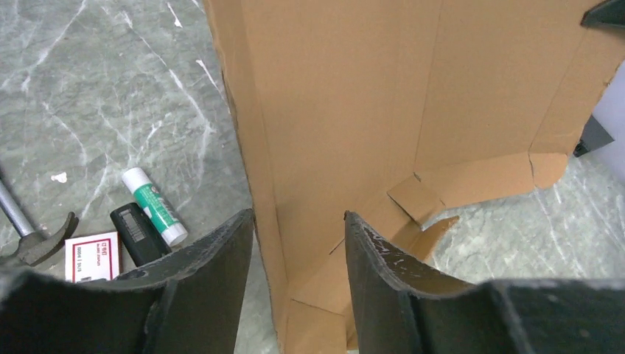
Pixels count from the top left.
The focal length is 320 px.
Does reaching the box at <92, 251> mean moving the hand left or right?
left
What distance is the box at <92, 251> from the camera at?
258 mm
